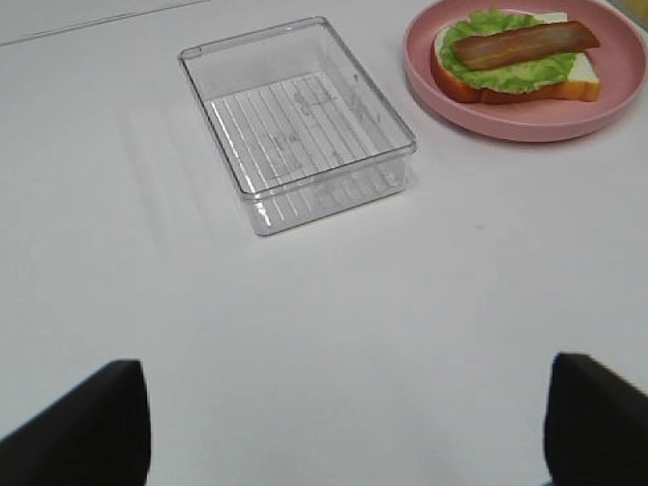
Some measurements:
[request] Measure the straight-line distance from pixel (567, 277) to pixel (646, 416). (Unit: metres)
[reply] roughly 0.37 metres
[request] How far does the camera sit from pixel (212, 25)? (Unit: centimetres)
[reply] roughly 66 centimetres
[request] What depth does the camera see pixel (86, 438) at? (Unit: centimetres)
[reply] roughly 10 centimetres
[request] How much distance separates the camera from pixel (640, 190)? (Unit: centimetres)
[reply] roughly 49 centimetres
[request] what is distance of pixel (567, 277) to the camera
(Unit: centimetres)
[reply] roughly 44 centimetres
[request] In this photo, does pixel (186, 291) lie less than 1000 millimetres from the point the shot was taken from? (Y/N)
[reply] Y
